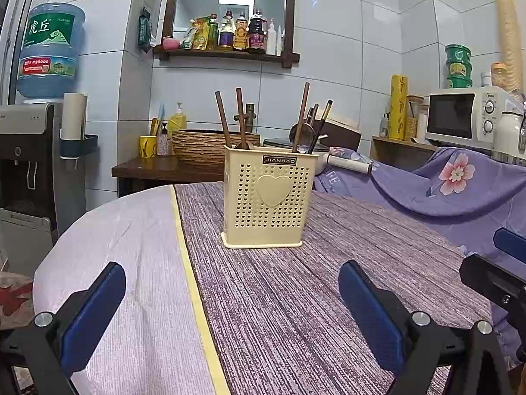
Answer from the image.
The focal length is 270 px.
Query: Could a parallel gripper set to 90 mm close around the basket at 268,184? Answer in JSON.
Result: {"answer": false}
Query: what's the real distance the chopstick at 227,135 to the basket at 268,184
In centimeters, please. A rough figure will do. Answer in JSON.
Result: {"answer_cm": 11}
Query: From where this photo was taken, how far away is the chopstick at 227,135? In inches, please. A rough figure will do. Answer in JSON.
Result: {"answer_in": 17}
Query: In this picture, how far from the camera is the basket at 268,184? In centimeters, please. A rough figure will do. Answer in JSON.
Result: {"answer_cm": 39}
